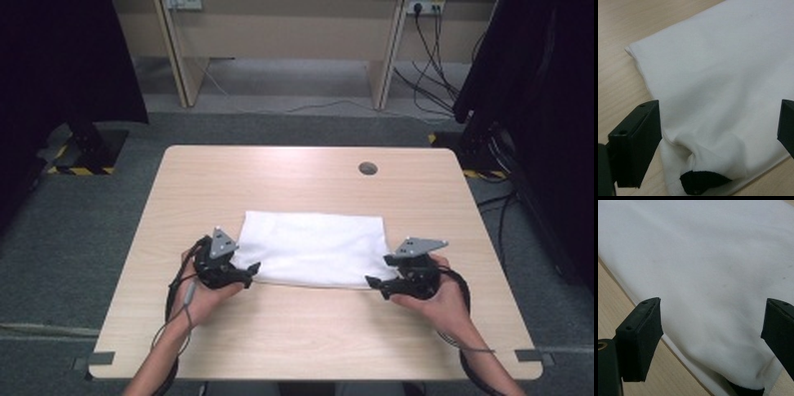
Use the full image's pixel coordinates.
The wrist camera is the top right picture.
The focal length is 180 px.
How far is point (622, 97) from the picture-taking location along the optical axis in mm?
170

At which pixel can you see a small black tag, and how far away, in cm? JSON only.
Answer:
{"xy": [703, 180], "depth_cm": 9.9}

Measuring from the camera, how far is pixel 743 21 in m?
0.196

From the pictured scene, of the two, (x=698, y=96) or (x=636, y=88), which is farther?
(x=636, y=88)

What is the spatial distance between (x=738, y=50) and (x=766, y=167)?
10.9 cm

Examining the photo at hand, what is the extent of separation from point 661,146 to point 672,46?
10.4 centimetres

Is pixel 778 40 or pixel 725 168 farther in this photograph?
pixel 778 40

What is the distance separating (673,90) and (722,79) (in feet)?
0.143

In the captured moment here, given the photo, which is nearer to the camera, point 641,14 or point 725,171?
point 725,171

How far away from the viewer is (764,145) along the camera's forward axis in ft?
0.408

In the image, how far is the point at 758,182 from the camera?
0.376ft

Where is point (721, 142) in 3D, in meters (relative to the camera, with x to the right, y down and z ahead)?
(0.018, 0.031, 0.123)

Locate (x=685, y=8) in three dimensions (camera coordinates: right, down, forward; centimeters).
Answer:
(-1.5, -12.8, 25.2)

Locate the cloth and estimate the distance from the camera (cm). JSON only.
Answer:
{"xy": [728, 82], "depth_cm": 15.3}

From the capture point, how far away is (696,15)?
0.679 ft

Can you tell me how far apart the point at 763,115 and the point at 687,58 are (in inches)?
3.43

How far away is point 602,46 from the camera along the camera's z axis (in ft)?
0.722

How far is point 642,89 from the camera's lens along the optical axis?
0.173 metres

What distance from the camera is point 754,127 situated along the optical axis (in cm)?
13.3
